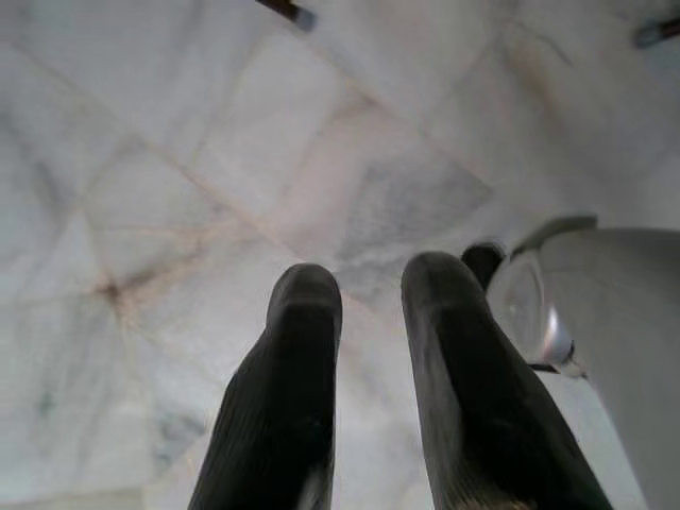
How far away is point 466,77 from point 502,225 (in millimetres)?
212

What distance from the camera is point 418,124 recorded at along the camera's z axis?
23.85 inches

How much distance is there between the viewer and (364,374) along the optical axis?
64.7 cm

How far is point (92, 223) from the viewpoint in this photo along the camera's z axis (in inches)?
25.17

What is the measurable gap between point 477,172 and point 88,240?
573 millimetres

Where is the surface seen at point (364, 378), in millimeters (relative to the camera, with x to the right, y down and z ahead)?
(30, 187, 646)

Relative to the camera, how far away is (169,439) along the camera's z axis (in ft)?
2.18

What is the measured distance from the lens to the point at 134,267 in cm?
63.8

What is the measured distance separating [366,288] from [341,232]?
88 mm

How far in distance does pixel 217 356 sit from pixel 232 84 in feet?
1.33

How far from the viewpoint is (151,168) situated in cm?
63.3

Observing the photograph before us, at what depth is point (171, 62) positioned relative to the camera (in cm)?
62.8

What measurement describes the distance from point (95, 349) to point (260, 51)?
1.681ft

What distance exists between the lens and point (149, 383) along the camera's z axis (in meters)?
0.67

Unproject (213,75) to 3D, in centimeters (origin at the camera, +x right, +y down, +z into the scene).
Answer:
(-19.1, -25.6, 62.3)

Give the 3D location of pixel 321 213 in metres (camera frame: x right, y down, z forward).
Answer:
(-0.034, -0.057, 0.618)

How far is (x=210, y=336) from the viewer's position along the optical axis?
2.152 feet

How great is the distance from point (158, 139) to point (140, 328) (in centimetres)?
28.5
